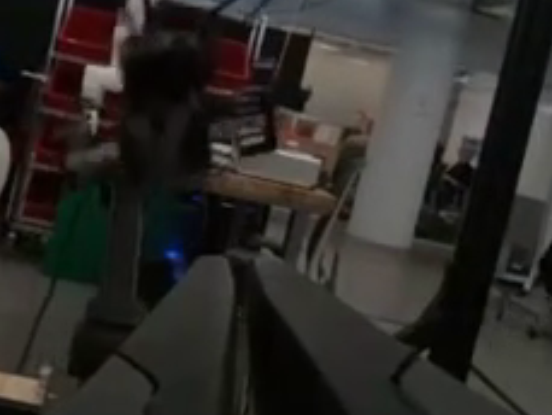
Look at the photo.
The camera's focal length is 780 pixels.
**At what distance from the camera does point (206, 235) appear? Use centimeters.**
Estimated at 352 cm.

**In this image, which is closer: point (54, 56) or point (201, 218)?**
Should be point (201, 218).

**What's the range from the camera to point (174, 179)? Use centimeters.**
Maybe 61 cm.

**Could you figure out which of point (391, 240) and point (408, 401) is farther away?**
Point (391, 240) is farther.

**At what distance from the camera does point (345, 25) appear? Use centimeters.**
Its depth is about 533 cm.

